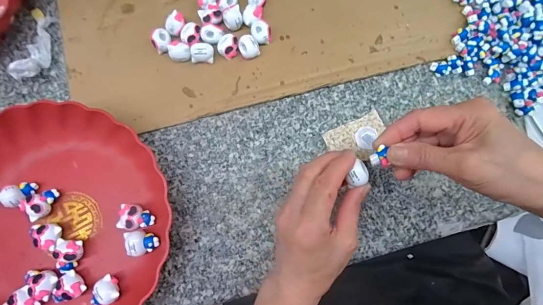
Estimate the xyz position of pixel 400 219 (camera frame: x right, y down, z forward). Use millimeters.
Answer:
(142, 74, 338)

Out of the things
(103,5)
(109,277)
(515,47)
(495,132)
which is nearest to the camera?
(495,132)

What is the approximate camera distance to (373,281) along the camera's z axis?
43.1cm

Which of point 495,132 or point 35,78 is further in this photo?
point 35,78

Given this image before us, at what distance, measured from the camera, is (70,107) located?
12.23 inches

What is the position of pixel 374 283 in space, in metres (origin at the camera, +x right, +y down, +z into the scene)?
(0.145, 0.184, 0.430)

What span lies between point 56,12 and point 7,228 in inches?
10.37

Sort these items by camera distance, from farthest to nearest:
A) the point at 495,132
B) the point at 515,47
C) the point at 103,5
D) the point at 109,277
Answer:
the point at 103,5
the point at 515,47
the point at 109,277
the point at 495,132

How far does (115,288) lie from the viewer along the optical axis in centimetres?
30.7

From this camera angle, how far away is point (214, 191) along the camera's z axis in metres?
0.344

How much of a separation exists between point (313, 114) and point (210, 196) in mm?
152

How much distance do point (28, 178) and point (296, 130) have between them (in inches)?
12.10

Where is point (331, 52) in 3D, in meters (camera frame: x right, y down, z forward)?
(0.073, -0.121, 0.370)

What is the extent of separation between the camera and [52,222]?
329mm

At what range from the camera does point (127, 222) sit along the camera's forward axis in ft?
1.038

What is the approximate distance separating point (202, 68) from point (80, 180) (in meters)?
0.185

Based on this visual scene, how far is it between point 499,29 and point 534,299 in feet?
2.661

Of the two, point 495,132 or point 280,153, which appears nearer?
point 495,132

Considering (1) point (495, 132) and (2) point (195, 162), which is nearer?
(1) point (495, 132)

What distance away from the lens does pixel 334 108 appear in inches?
14.32

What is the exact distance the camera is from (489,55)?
0.363 m

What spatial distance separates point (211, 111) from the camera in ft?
1.159

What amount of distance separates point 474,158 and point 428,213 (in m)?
0.146
